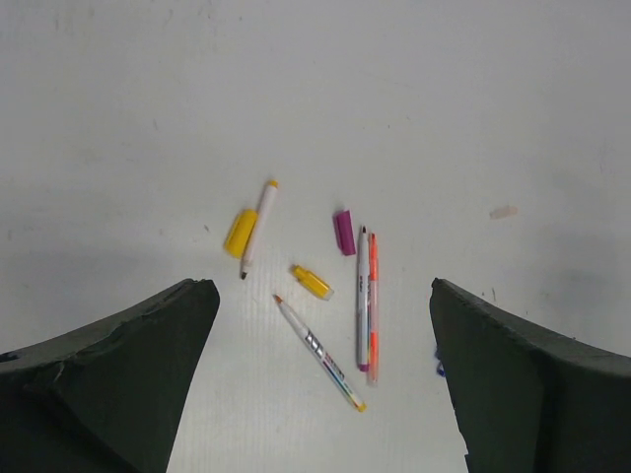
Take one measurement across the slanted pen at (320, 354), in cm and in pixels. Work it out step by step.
Physical size ≈ 13.6 cm
Edge pixels: (274, 294), (363, 410)
Size in pixels = √((363 − 274)² + (410 − 294)²) = 146 px
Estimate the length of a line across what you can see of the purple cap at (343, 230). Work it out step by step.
Physical size ≈ 4.3 cm
Edge pixels: (340, 210), (347, 256)
Size in pixels = √((347 − 340)² + (256 − 210)²) = 47 px
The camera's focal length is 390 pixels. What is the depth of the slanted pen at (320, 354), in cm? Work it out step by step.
Distance from the camera = focal length × physical size ÷ size in pixels = 390 × 13.6 ÷ 146 = 36.3 cm
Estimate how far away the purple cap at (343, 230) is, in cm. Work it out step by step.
Distance from the camera = focal length × physical size ÷ size in pixels = 390 × 4.3 ÷ 47 = 35.7 cm
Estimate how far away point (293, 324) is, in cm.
33.5
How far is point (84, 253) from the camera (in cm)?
28.0
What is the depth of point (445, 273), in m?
0.408
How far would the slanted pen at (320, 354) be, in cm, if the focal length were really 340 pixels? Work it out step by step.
Distance from the camera = focal length × physical size ÷ size in pixels = 340 × 13.6 ÷ 146 = 31.7 cm
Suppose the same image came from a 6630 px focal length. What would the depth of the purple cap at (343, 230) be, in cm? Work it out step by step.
Distance from the camera = focal length × physical size ÷ size in pixels = 6630 × 4.3 ÷ 47 = 606.6 cm
